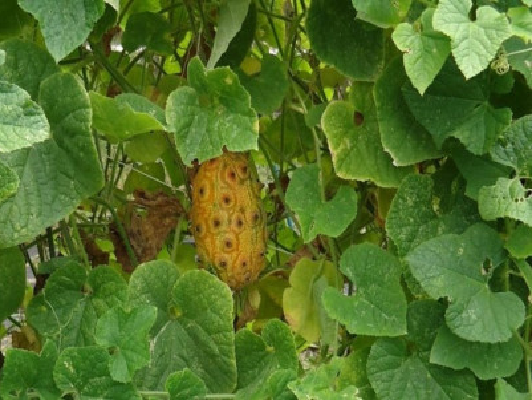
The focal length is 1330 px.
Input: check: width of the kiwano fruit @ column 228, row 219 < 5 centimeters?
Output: no
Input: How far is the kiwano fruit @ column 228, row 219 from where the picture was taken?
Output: 111.9 centimeters
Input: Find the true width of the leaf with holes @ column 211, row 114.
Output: 7.7 centimeters
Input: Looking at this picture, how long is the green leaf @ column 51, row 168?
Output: 12.8 centimeters
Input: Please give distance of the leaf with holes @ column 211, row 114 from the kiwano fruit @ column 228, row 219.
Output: 10.5 centimeters
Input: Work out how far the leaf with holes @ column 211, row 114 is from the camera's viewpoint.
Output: 105.7 centimeters
